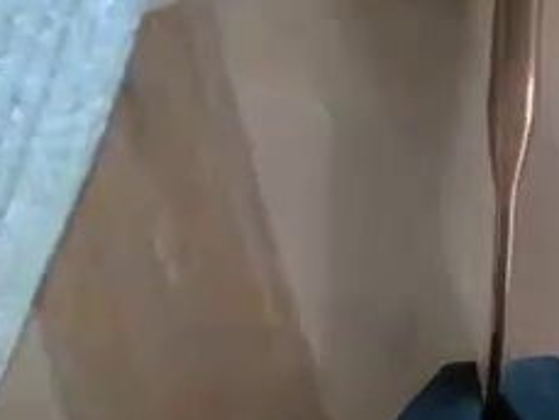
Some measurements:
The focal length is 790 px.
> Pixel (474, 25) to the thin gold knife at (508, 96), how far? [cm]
Around 1.1 cm.
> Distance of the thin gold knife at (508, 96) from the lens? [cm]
Close to 10.5 cm.
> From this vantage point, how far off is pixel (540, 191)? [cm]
The camera is 10.3 cm from pixel (540, 191).
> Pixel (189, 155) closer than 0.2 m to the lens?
yes
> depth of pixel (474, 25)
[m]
Estimated at 0.107 m.
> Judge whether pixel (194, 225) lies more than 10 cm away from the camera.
yes
